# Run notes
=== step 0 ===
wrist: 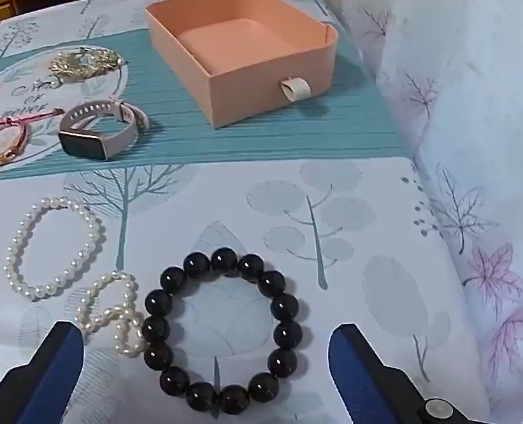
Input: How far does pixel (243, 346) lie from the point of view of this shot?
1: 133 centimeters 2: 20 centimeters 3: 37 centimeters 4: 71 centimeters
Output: 2
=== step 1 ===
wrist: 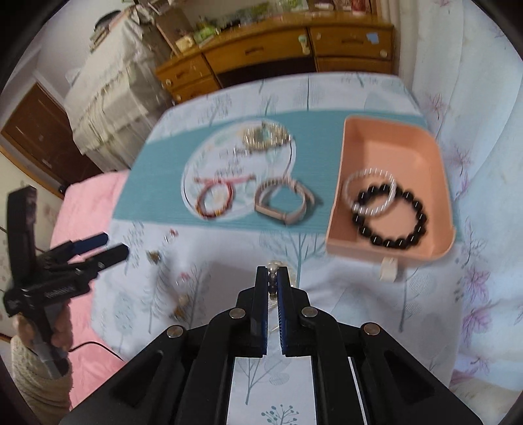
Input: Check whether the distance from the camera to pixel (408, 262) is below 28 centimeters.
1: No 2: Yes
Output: 2
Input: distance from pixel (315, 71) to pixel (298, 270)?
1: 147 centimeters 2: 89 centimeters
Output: 2
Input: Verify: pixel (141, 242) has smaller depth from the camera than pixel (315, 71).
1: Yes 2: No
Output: 1
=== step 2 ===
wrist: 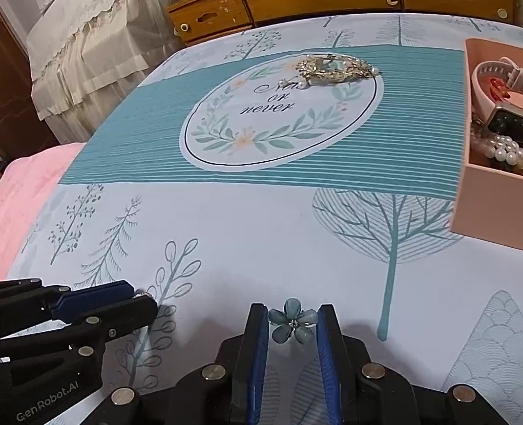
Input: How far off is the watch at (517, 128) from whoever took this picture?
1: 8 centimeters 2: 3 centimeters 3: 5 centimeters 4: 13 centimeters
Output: 4
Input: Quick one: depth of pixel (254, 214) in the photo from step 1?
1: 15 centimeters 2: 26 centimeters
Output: 2
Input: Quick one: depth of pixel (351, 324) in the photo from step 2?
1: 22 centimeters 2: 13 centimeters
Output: 2
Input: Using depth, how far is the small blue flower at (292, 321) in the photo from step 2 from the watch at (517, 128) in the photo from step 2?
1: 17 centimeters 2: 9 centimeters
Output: 1
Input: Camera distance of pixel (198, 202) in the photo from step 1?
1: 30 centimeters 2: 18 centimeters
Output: 1
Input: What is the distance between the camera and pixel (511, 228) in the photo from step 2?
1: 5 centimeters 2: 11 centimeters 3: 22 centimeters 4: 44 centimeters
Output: 2
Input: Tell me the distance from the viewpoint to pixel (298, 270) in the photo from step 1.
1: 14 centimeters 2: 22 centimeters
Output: 2
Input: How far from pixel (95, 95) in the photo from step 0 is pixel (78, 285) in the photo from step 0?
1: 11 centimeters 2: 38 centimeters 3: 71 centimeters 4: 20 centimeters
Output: 4
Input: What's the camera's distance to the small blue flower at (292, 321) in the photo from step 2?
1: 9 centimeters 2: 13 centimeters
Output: 2
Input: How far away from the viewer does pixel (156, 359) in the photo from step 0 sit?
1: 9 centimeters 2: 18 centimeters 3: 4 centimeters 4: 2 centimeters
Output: 2
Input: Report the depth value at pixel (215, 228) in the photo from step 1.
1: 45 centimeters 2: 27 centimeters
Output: 2
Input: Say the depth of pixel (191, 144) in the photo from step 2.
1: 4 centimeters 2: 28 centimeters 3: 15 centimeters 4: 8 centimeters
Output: 2
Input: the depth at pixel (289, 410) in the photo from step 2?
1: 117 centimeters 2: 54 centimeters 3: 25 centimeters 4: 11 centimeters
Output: 4
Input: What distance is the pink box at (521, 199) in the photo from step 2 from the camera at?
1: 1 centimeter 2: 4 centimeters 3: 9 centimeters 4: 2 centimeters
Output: 3
